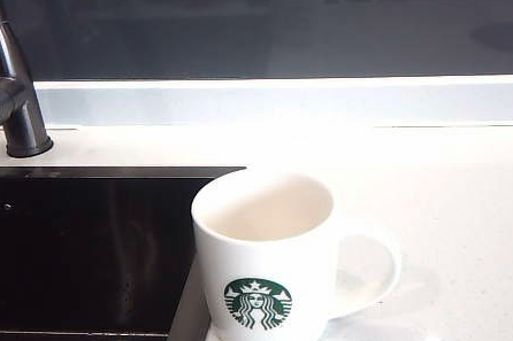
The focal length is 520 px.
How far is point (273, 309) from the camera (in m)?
0.29
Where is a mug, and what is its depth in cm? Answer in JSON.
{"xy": [270, 229], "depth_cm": 34.9}
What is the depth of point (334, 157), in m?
0.55
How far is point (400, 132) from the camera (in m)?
0.60
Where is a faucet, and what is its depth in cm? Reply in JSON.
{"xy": [0, 100], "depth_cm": 51.4}
